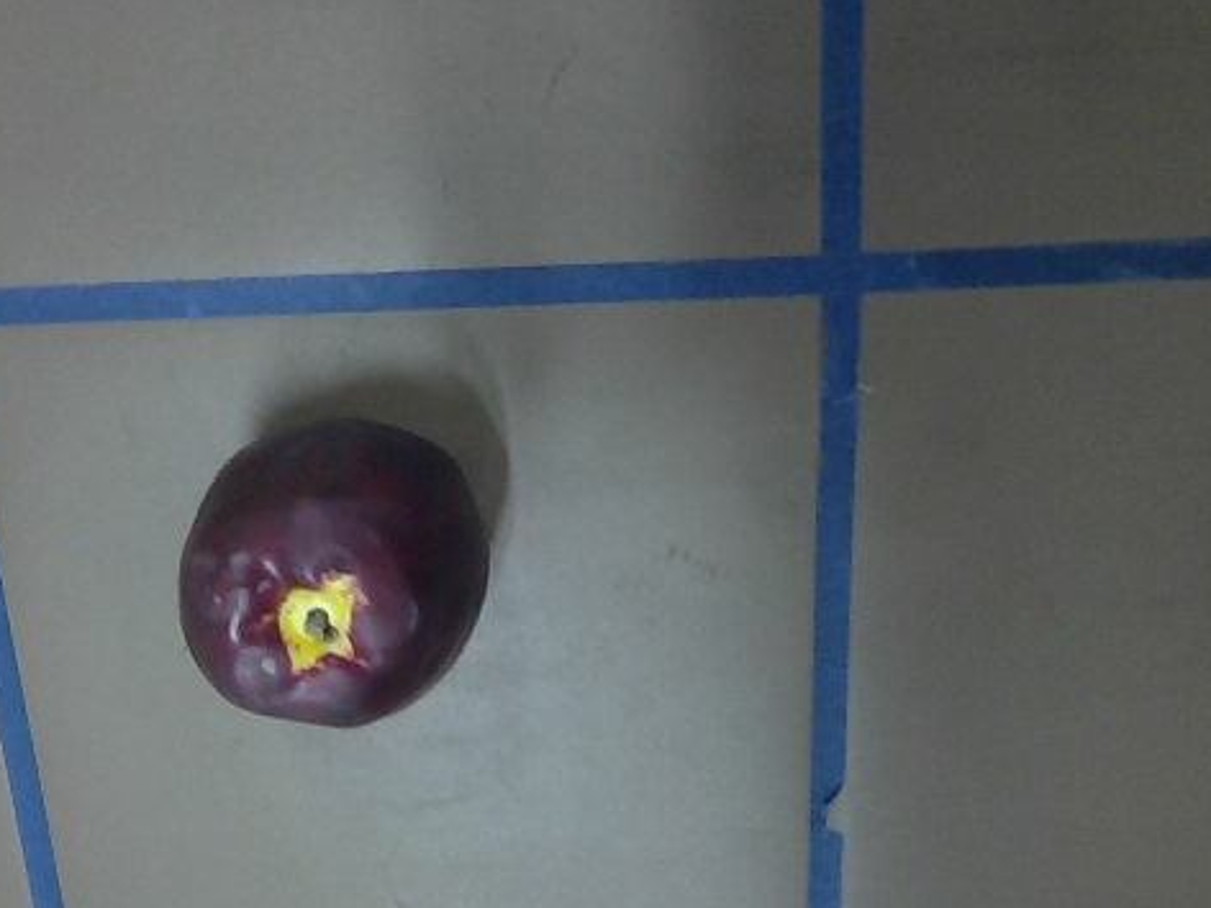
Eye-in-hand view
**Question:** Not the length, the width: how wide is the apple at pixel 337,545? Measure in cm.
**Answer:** 7.1 centimeters

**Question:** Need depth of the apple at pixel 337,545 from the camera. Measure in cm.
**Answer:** That's 25.8 centimeters.

